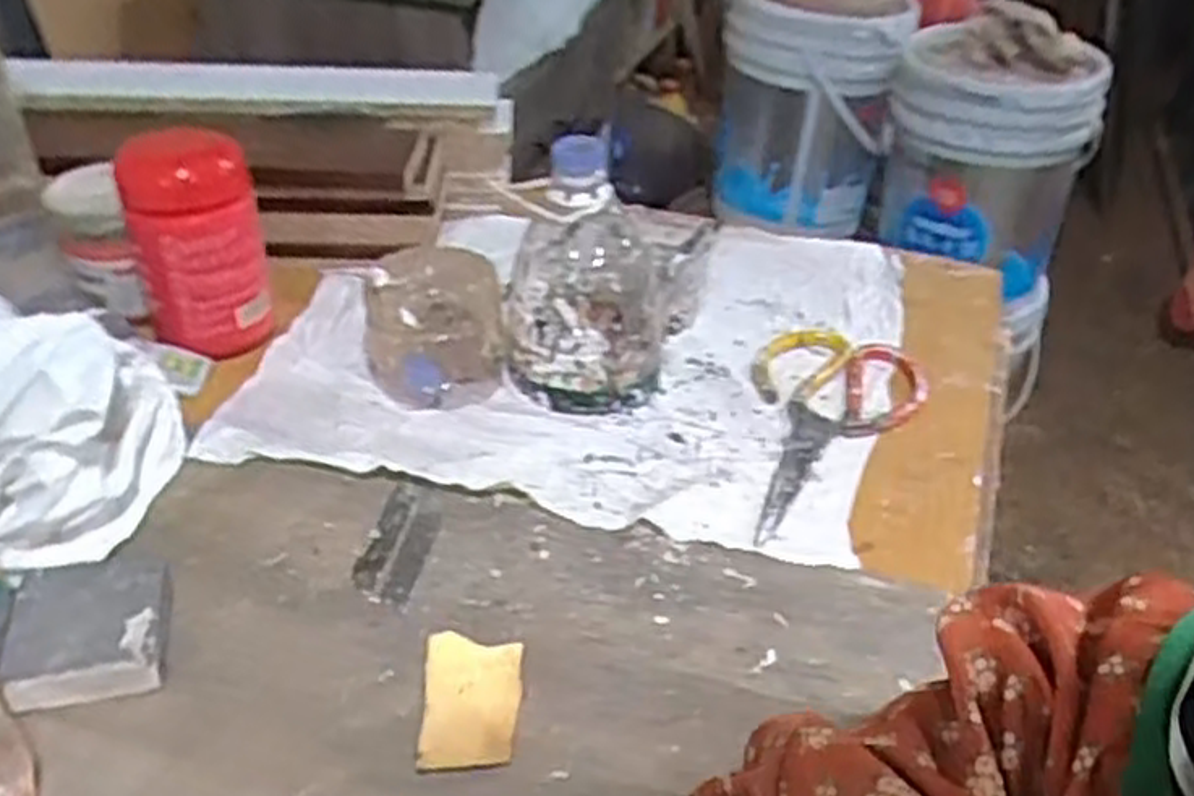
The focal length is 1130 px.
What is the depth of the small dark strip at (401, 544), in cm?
63.6
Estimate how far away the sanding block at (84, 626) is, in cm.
56.0
